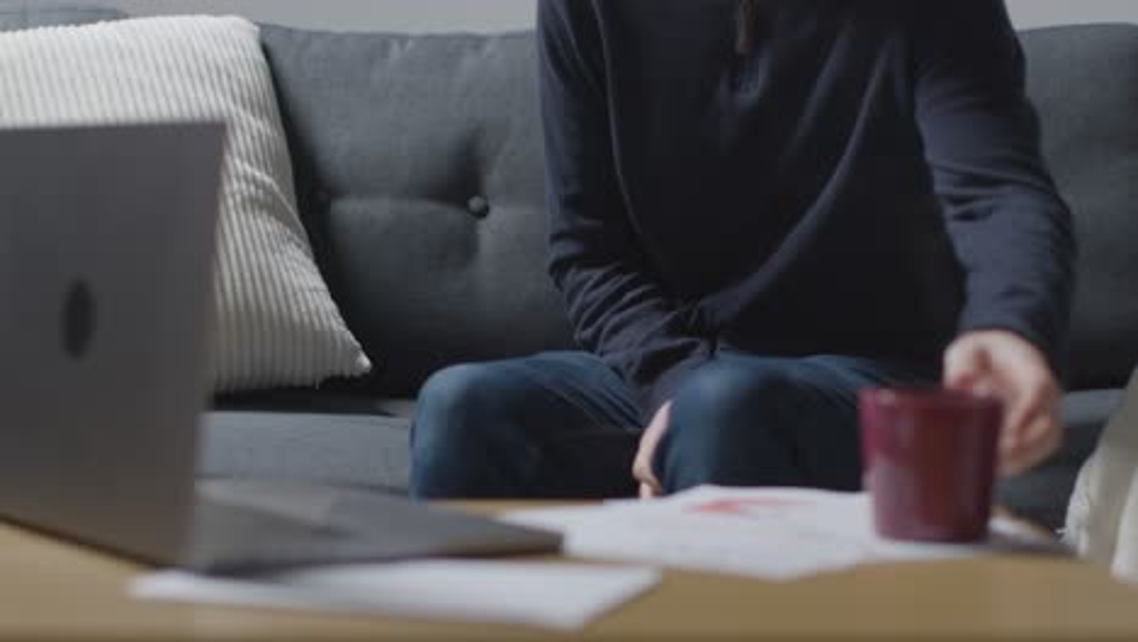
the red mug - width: 0.3 feet
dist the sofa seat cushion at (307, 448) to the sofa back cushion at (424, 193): 1.9 feet
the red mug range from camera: 6.4 feet
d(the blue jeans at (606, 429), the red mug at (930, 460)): 2.6 feet
